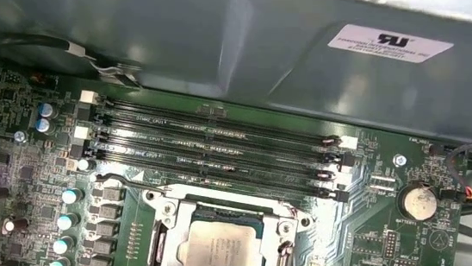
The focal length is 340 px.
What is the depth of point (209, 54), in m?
0.141
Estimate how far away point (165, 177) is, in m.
0.204
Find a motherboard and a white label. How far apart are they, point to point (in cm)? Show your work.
Motherboard: at (119, 193), depth ≈ 19.7 cm
White label: at (368, 41), depth ≈ 9.8 cm
Offset across the image ≈ 11.4 cm
Depth offset = 19.7 - 9.8 = 9.9 cm
Distance = sqrt(offset across the image^2 + depth offset^2) = sqrt(11.4^2 + 9.9^2) = 15.1 cm
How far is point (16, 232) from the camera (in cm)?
20.0
